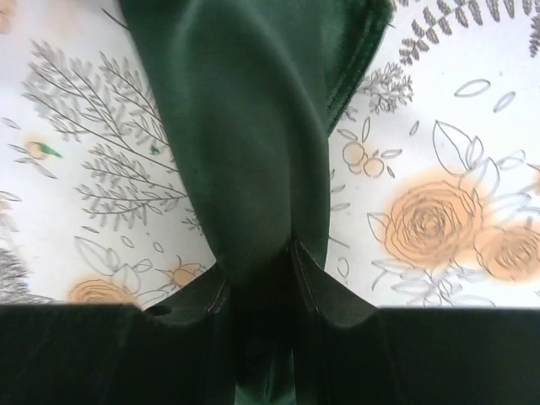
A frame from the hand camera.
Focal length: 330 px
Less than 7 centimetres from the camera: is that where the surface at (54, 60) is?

no

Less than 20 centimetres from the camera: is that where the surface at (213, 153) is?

yes

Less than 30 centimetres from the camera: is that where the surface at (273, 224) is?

yes

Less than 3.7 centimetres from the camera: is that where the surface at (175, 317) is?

no

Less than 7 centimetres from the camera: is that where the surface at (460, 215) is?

no

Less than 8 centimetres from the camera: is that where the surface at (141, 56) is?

no

